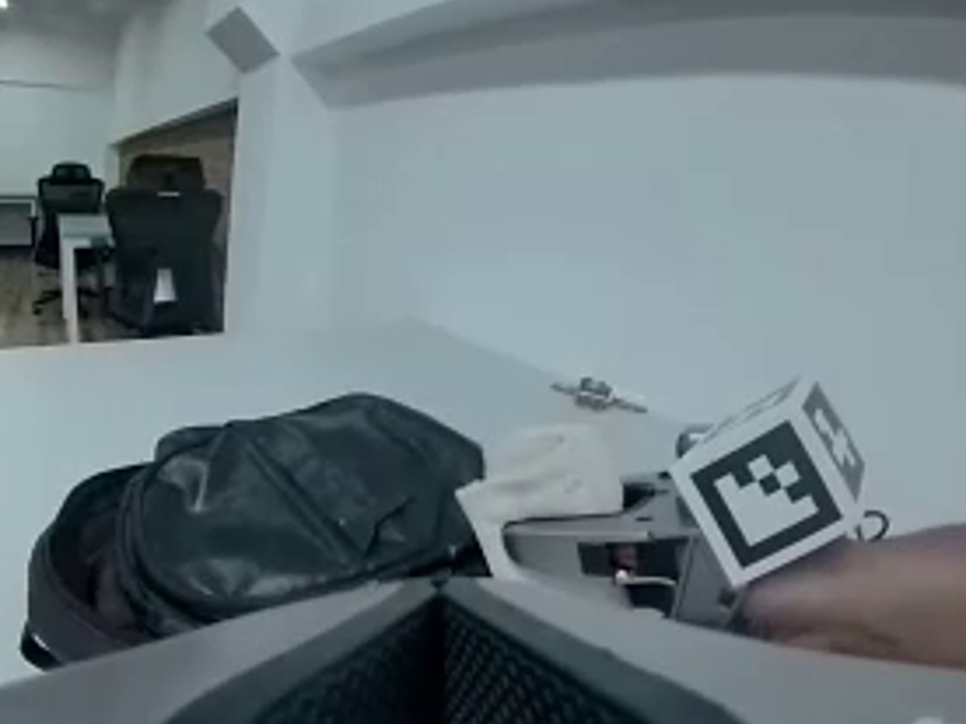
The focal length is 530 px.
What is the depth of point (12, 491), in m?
0.422
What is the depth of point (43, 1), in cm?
420.7
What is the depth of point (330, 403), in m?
0.548
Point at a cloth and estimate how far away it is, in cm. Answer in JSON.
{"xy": [551, 477], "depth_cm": 30.2}
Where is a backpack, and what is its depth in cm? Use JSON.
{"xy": [260, 515], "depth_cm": 38.0}
